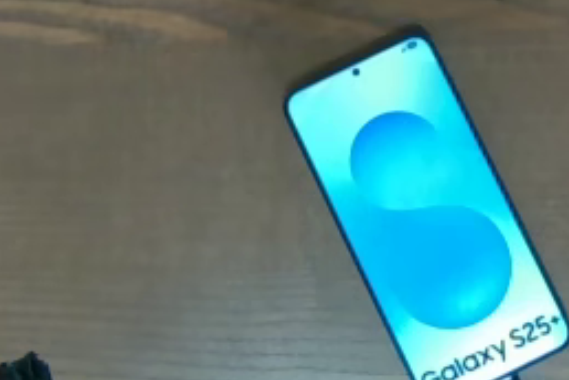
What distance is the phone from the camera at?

~12.6 inches

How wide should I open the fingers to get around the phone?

~2.9 inches

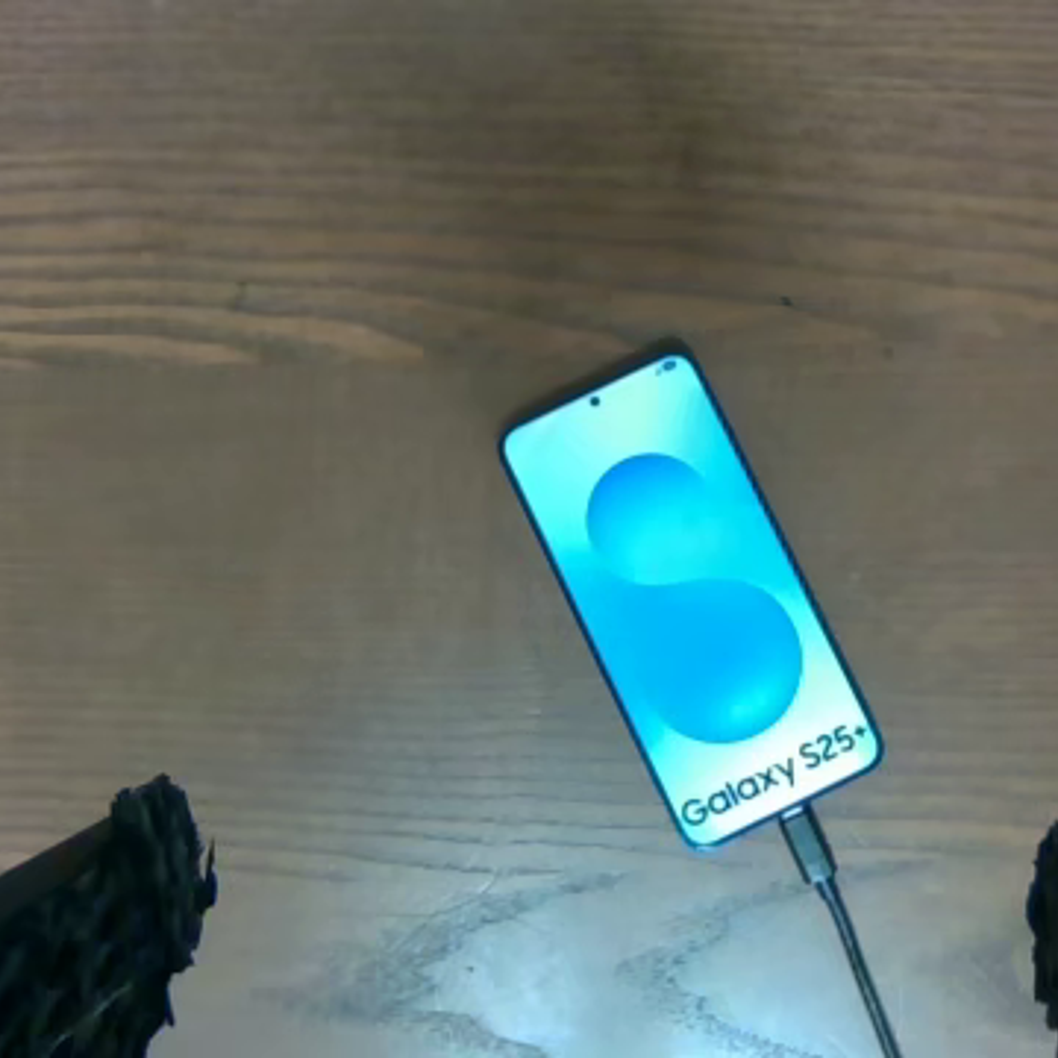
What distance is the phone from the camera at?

~12.6 inches

